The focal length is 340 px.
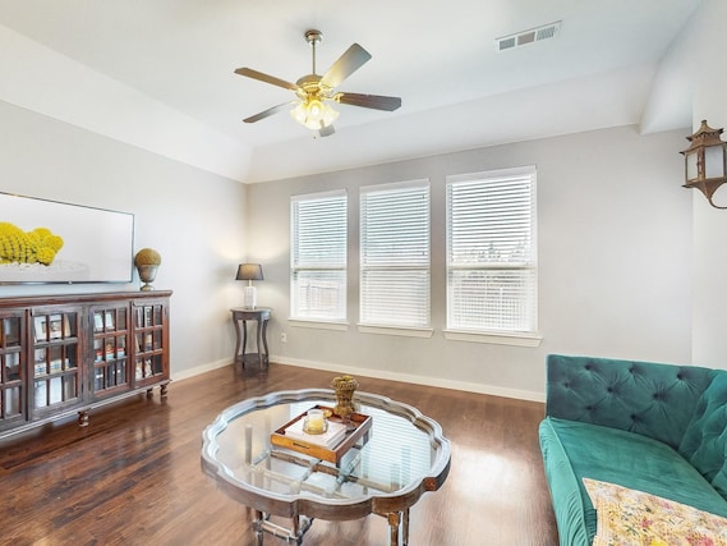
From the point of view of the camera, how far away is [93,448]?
2.62m

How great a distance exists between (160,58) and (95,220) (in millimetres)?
1653

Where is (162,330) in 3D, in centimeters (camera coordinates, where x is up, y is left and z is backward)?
(-61, 211, -369)

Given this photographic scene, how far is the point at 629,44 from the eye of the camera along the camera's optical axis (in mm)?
2486

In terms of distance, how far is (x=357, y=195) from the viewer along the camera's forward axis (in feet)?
14.4

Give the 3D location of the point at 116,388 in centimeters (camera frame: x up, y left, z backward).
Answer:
(-107, 227, -326)

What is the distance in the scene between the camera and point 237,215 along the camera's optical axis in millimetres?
5054

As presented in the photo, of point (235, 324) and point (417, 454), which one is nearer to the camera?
point (417, 454)

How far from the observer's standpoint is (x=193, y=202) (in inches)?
175

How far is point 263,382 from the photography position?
13.2 ft

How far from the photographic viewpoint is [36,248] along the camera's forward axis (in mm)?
2999

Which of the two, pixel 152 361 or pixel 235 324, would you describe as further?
pixel 235 324

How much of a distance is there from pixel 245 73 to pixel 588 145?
314 centimetres

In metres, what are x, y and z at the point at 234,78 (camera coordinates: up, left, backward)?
(1.77, 1.16, -3.14)

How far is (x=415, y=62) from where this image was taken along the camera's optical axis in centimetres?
280

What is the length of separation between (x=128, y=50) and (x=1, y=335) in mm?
2337

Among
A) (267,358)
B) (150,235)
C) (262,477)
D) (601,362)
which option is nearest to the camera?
(262,477)

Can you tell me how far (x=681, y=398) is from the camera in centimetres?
172

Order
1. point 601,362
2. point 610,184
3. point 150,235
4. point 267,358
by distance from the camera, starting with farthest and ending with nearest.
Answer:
point 267,358 > point 150,235 > point 610,184 > point 601,362

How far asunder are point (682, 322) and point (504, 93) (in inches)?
106

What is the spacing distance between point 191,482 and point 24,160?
3.01m

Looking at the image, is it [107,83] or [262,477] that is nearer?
[262,477]

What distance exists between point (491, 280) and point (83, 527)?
3590mm
